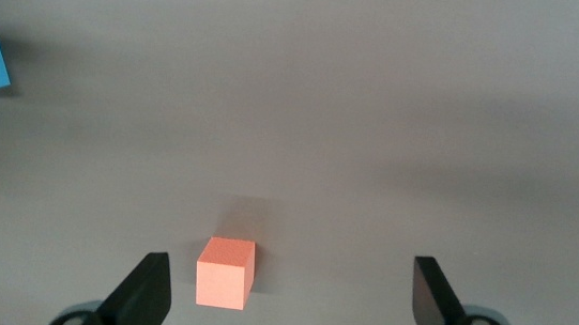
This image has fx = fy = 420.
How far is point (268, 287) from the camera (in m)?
0.58
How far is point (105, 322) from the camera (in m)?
0.11
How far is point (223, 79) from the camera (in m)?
0.50
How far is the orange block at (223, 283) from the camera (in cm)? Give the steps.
Real size ~ 8.3 cm
Endpoints: (221, 307), (229, 239)
Size in the image = sqrt((229 - 221)**2 + (307 - 239)**2) = 68 px
Depth = focal length * real size / size in the image = 420 * 8.3 / 68 = 51.3 cm
